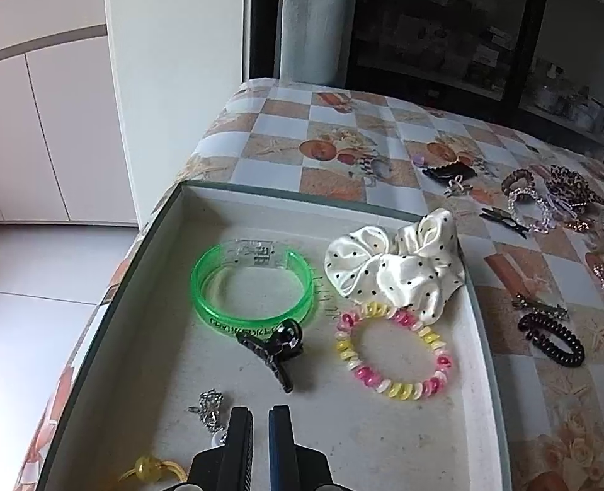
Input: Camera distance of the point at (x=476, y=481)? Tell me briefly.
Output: The distance from the camera to the point at (x=476, y=481) is 162mm.
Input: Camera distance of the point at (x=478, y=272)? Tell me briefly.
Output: The distance from the camera to the point at (x=478, y=272) is 306mm.
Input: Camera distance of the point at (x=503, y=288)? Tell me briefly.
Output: The distance from the camera to the point at (x=503, y=288) is 294mm.
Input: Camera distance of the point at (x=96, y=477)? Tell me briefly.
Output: The distance from the camera to the point at (x=96, y=477) is 143mm.
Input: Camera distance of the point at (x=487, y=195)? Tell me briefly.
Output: The distance from the camera to the point at (x=487, y=195) is 414mm.
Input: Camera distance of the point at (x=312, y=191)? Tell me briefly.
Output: The distance from the camera to the point at (x=312, y=191) is 358mm.
